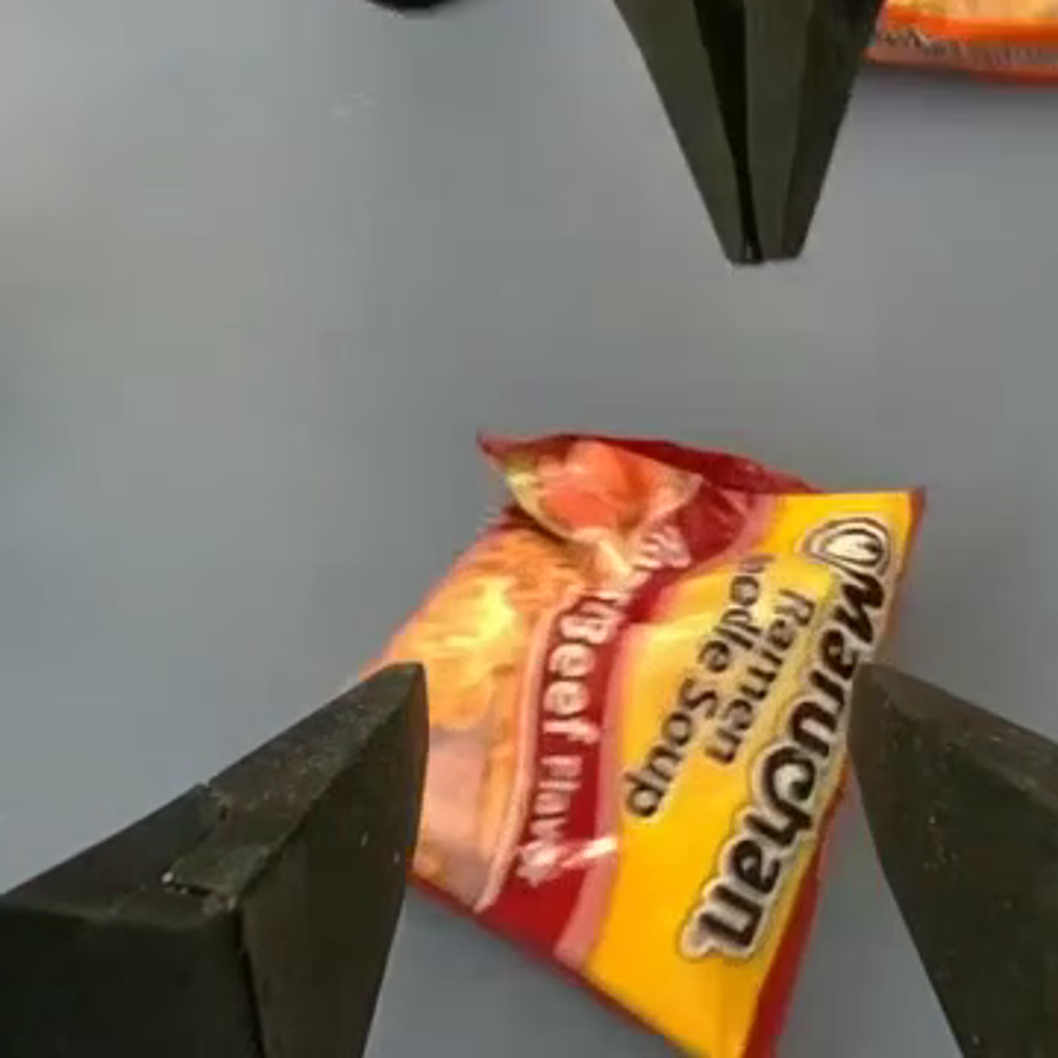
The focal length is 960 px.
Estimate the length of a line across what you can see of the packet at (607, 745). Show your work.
Actual size ≈ 11.3 cm
Endpoints: (551, 958), (688, 447)
Size in the image = sqrt((688 - 551)^2 + (958 - 447)^2) = 529 px
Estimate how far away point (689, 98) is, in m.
0.155
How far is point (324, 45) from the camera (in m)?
0.401
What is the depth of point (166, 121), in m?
0.384
